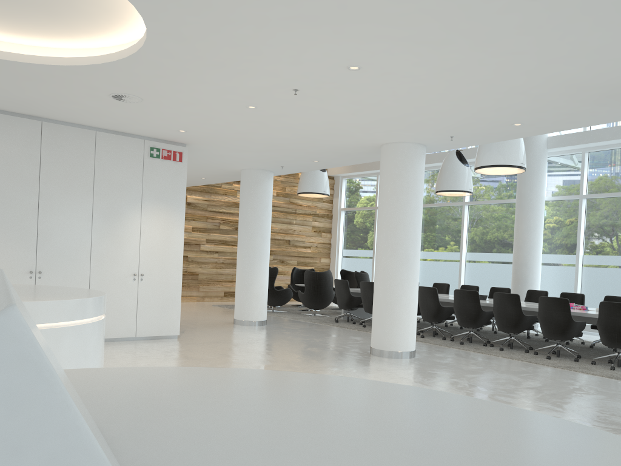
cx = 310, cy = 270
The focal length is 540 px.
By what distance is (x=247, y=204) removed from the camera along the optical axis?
10.6 metres

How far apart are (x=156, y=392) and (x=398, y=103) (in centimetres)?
519

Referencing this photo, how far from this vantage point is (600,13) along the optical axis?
364cm

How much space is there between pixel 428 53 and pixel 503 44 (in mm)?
590

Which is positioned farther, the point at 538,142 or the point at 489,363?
the point at 538,142

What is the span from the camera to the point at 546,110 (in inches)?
230

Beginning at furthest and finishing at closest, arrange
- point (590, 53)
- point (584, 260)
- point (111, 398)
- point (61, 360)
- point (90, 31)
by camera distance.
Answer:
1. point (584, 260)
2. point (90, 31)
3. point (590, 53)
4. point (61, 360)
5. point (111, 398)

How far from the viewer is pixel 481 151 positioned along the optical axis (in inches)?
367

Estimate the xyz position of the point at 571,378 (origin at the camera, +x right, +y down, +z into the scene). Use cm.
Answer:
(333, 139, 687)

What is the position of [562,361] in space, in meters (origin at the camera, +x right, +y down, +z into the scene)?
(3.81, 1.37, 8.13)

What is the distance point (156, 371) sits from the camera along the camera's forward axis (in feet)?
5.12

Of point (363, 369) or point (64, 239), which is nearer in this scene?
point (363, 369)

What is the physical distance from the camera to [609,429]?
467 centimetres

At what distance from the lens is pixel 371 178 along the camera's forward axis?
17678mm

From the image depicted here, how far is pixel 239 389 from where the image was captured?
1399mm

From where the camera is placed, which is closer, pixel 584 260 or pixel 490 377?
pixel 490 377

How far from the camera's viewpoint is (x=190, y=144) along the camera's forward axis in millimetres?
8587

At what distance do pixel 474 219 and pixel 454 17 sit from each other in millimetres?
11669

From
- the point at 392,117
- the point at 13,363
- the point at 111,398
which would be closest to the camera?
the point at 13,363

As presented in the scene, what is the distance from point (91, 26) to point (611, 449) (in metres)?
5.13

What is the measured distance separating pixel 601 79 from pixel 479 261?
10209mm

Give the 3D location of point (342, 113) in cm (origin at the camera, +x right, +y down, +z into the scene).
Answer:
(38, -186, 638)

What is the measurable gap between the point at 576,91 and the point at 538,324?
8813 millimetres
